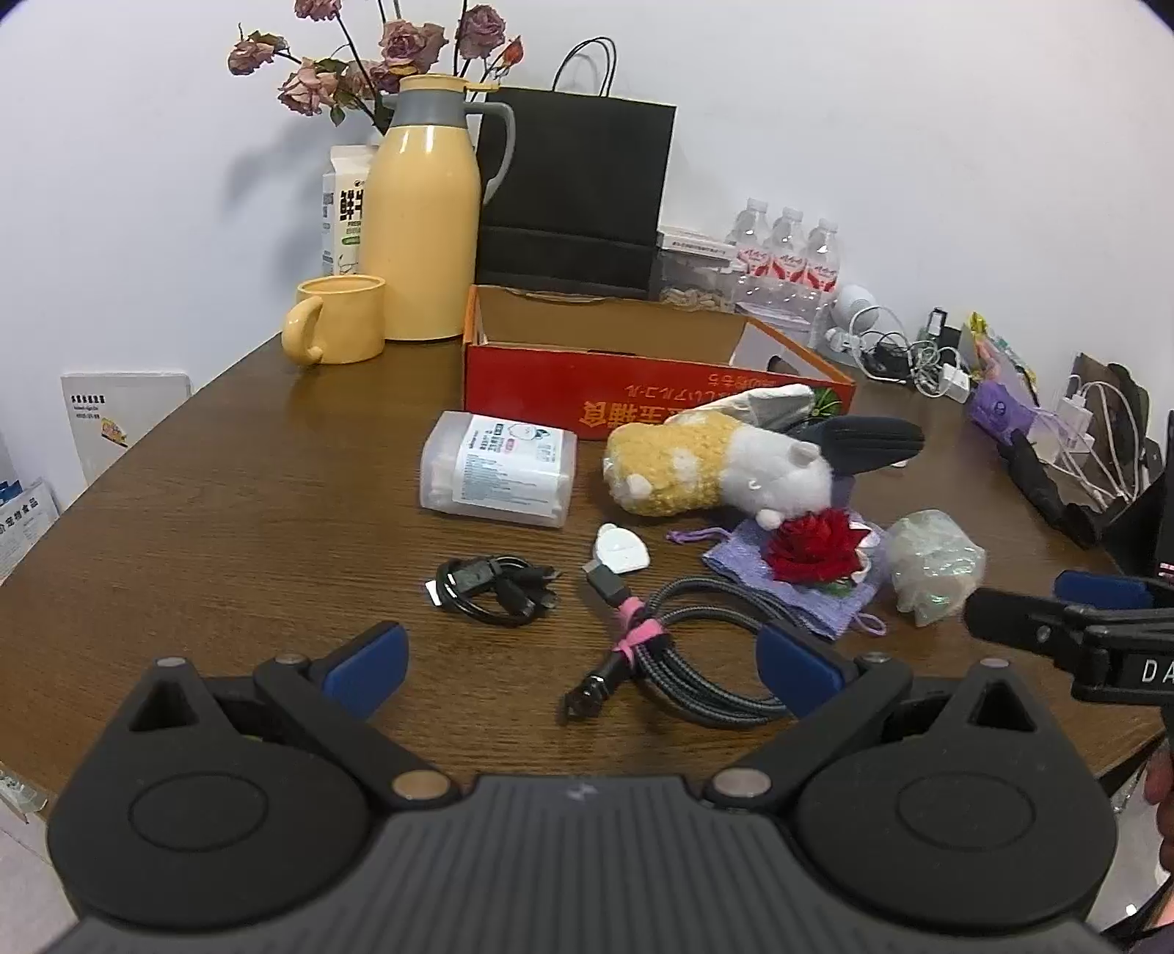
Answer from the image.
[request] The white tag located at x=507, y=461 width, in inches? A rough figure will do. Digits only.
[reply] 2
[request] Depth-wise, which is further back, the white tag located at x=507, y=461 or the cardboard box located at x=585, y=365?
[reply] cardboard box
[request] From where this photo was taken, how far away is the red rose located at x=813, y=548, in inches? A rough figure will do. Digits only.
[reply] 11
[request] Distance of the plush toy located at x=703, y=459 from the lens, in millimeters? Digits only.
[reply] 310
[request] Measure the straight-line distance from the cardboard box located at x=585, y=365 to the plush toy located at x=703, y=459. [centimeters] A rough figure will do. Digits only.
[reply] 12
